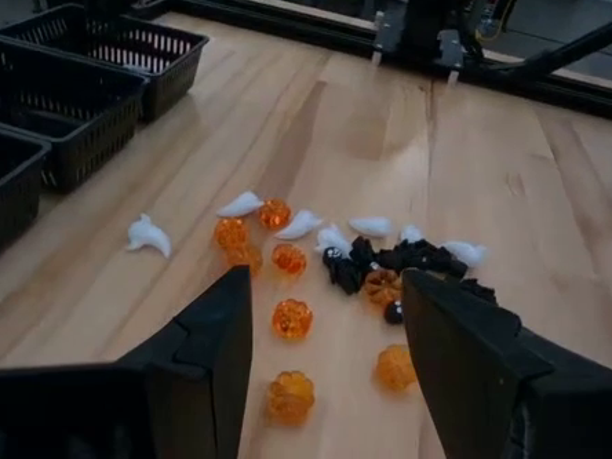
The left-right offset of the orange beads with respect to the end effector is 0.7 inches left.
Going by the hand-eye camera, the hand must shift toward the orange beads down.
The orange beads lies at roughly 9.8 inches from the camera.
